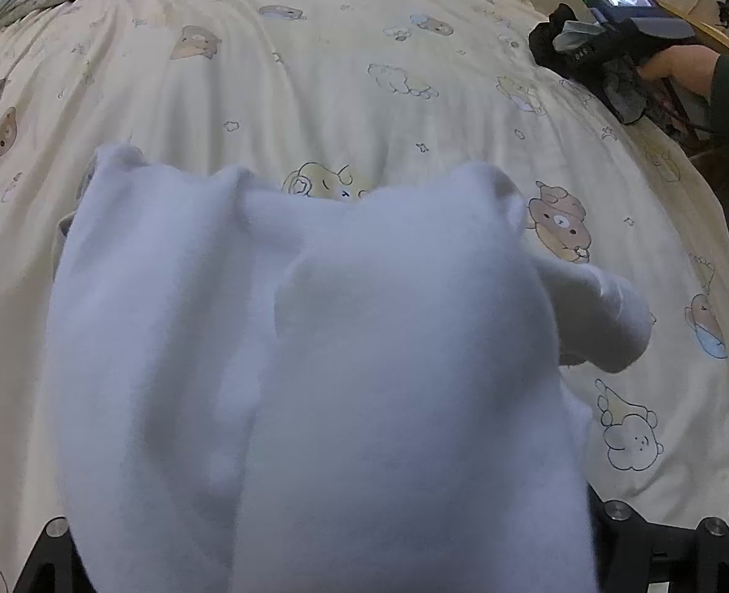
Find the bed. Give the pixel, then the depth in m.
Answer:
[289,72], 0.245 m

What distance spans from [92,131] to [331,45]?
20.8 centimetres

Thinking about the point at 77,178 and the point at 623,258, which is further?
the point at 623,258

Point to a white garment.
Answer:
(319, 364)

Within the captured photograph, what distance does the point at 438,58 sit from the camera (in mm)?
305

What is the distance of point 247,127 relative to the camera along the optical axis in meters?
0.204

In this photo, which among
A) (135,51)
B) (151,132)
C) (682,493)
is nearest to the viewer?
(682,493)

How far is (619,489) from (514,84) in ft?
1.160

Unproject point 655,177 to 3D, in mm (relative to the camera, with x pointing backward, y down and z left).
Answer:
(-298, -133, -300)

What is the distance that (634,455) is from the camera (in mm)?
146

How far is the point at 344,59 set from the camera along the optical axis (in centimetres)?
27.2

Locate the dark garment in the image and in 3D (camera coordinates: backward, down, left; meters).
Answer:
(546, 38), at (-0.353, -0.330, -0.219)

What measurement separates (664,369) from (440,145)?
7.99 inches

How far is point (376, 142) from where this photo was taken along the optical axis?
0.725ft

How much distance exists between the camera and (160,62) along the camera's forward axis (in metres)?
0.232

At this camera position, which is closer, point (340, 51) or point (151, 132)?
point (151, 132)

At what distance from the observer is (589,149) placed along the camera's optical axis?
0.920 feet

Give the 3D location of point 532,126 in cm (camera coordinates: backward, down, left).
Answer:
(-27.6, -14.6, -13.9)

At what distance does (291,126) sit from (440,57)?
194mm

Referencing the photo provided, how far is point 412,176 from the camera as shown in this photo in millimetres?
213
